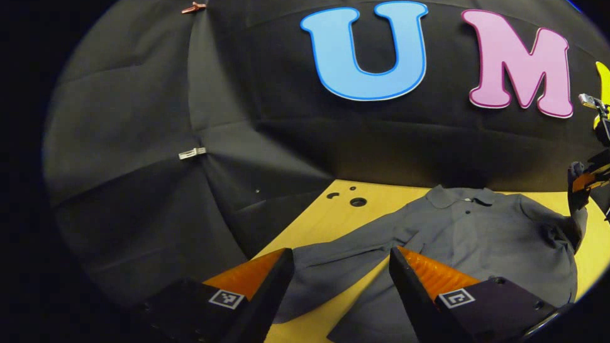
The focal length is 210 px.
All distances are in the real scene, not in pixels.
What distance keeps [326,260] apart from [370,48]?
56.5cm

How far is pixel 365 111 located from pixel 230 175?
0.53m

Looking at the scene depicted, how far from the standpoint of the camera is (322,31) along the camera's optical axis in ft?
1.36

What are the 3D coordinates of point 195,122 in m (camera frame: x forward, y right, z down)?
(0.628, -0.399, -0.188)

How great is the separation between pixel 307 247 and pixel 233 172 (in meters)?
0.43

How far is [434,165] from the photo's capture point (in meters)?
0.51

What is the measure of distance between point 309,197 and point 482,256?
0.64 m

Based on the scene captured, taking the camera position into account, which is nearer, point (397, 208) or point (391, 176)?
point (397, 208)

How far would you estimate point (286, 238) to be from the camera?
476 mm

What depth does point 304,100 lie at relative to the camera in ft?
1.88

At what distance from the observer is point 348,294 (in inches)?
11.34

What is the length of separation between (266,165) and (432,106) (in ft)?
1.91

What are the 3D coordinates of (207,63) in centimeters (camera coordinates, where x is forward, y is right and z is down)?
(57.9, -38.4, -43.4)

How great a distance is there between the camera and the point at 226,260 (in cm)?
68.8

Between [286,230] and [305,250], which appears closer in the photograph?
[305,250]

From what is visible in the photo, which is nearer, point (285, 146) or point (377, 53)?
point (377, 53)

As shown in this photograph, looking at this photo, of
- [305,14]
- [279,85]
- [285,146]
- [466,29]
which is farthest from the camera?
[285,146]

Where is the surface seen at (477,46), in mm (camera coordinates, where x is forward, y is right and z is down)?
(240, 378, -331)

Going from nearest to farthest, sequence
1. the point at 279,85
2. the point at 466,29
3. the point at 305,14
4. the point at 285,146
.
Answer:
1. the point at 466,29
2. the point at 305,14
3. the point at 279,85
4. the point at 285,146

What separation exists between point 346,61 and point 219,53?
0.49 metres

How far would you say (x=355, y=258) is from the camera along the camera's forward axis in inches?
14.75

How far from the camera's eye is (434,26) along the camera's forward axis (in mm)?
273

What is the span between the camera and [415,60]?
0.35 metres
